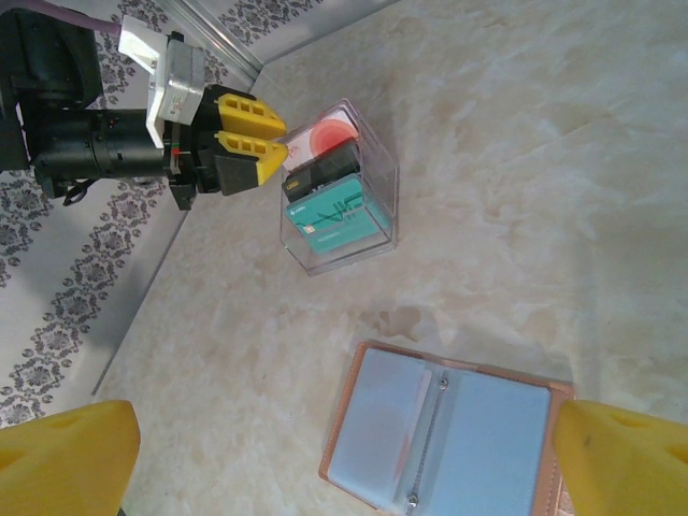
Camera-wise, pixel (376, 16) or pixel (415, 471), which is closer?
pixel (415, 471)
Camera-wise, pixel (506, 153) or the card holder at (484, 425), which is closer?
card holder at (484, 425)
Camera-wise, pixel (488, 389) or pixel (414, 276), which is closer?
pixel (488, 389)
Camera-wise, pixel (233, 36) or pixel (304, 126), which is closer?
pixel (304, 126)
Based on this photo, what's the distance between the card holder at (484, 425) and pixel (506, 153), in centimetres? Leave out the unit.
20.7
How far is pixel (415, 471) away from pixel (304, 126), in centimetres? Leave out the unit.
30.4
